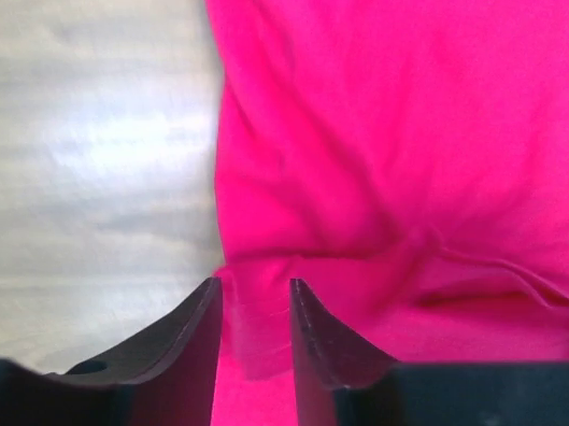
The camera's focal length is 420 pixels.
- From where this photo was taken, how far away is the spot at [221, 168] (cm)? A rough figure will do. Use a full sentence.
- Relative to the camera, the spot at [221, 168] sits at a depth of 20 centimeters.
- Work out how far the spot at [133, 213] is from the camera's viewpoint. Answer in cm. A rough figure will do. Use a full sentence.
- Seen from the camera, the spot at [133, 213] lies at a depth of 21 centimeters.
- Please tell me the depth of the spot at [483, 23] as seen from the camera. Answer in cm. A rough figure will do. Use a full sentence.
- The camera sees the spot at [483, 23] at a depth of 20 centimeters.
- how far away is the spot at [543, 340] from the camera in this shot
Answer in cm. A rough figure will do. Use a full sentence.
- Looking through the camera, the spot at [543, 340] is about 23 centimeters away.
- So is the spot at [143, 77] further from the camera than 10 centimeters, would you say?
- yes
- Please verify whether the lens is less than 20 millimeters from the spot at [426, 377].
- no
